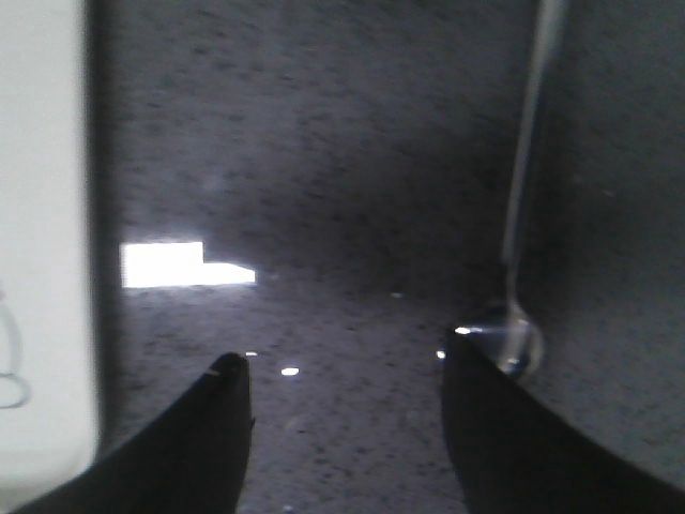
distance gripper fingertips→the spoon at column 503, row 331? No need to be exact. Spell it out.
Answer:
ninety-two millimetres
